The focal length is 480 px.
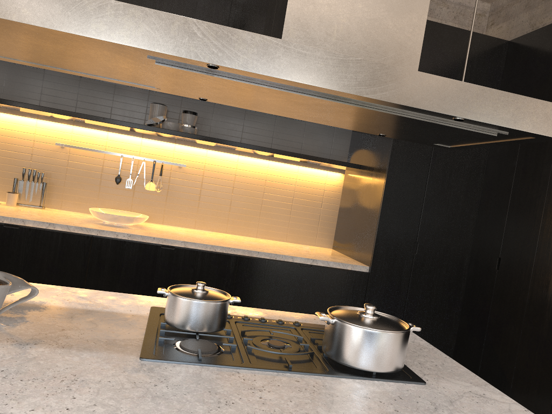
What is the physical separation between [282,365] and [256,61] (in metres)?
0.83

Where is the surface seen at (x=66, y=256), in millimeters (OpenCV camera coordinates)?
(-1519, 357, 3459)

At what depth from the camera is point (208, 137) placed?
4208 millimetres

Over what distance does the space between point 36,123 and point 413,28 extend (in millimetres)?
3949

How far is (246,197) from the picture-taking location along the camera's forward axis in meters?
4.71

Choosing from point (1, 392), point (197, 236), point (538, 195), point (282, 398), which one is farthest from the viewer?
point (197, 236)

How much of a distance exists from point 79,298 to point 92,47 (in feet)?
3.04

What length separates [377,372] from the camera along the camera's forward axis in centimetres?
142

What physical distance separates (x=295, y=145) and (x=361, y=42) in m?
3.54

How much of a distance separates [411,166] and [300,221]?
4.38 feet

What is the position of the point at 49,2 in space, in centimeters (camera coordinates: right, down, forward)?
(-49, -44, 103)

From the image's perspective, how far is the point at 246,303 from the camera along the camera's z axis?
3.74 metres

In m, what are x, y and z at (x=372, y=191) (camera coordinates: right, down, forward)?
(0.83, -0.14, 4.14)

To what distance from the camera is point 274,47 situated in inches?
44.4

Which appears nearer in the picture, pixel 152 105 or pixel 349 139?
pixel 152 105

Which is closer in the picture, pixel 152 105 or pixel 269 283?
pixel 269 283

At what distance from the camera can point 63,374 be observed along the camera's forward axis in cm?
107

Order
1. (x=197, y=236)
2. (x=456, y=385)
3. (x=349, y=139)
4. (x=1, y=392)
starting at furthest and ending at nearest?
(x=349, y=139), (x=197, y=236), (x=456, y=385), (x=1, y=392)

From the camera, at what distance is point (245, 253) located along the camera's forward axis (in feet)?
12.3

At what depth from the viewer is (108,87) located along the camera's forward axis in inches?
173

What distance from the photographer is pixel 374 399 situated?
1.22 m

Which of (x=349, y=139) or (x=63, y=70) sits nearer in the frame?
(x=63, y=70)

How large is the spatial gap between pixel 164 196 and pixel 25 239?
1.40 m
